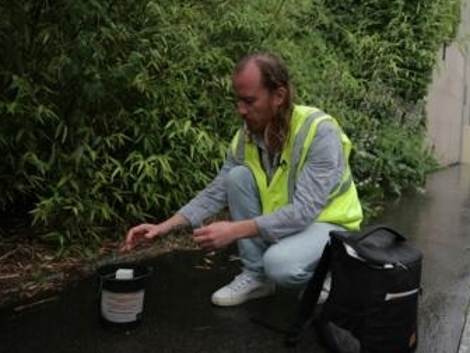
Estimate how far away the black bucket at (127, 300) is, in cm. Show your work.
Edge pixels: (124, 263), (124, 330)
True size: about 29.8 cm
Size in pixels = 330 - 263 = 67 px
Focal length: about 550 px
Distance = focal length * true size / size in pixels = 550 * 29.8 / 67 = 244.6 cm
